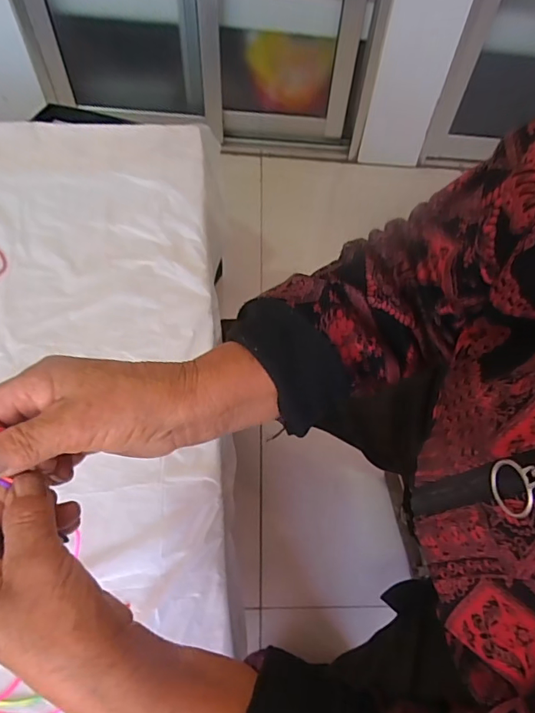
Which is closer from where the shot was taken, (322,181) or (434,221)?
(434,221)

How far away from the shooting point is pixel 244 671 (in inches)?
9.06

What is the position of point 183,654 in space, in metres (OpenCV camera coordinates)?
(-0.046, 0.166, 0.228)

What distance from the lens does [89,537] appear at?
37.8cm

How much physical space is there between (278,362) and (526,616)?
0.600ft

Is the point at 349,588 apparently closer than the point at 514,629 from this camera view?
No

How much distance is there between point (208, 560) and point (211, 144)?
64.2cm

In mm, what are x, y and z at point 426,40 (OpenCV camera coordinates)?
(423, -798, 1328)

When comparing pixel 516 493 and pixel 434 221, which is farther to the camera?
pixel 434 221

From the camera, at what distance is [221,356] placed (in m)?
0.282

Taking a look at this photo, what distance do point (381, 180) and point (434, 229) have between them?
1264mm

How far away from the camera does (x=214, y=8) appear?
1248mm

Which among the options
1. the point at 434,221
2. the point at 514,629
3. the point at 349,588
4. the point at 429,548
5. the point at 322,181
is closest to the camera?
the point at 514,629

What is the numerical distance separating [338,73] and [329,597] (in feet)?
4.359

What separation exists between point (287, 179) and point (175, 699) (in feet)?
4.631

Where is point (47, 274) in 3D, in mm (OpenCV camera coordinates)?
(-252, -84, 559)

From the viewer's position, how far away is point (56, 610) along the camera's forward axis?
194 millimetres

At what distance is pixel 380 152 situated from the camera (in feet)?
5.044

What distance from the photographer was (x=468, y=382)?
25.3 cm

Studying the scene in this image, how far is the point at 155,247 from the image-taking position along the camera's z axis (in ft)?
1.925

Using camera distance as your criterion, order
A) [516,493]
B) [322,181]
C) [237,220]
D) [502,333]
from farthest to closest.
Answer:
[322,181] > [237,220] > [502,333] > [516,493]

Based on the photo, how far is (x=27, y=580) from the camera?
0.647 feet

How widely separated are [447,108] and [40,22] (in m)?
1.047
